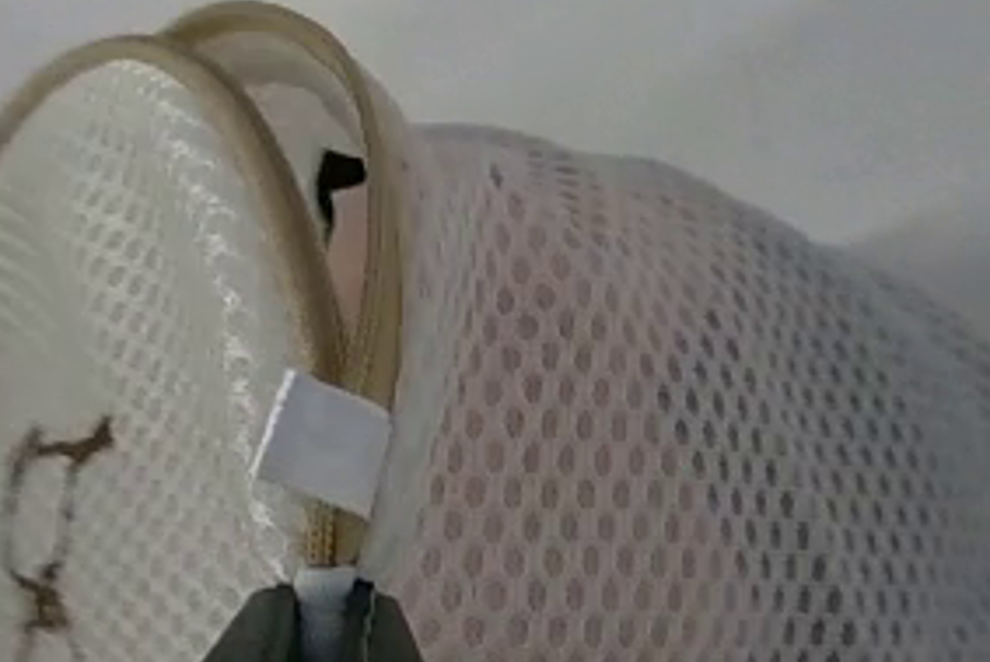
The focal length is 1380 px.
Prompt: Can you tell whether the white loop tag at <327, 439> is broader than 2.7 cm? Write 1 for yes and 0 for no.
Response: 0

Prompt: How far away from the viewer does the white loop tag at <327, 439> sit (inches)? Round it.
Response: Close to 6 in.

